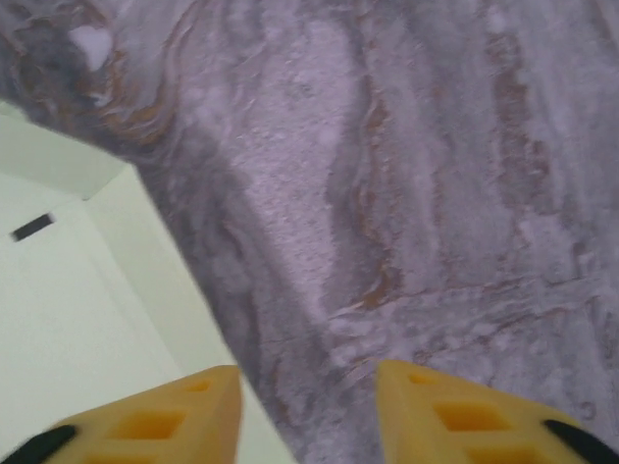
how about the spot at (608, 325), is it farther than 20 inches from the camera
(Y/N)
N.
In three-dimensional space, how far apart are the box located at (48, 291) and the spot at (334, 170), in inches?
Approx. 6.3 inches.
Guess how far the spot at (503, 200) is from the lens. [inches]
Approx. 10.0 inches.
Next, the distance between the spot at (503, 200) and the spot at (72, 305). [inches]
Approx. 10.0 inches.
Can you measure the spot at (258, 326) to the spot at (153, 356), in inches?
Approx. 2.2 inches.
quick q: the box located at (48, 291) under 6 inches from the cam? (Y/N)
N.
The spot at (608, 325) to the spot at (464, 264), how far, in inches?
Approx. 4.9 inches.
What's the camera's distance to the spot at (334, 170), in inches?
Approx. 8.9 inches.
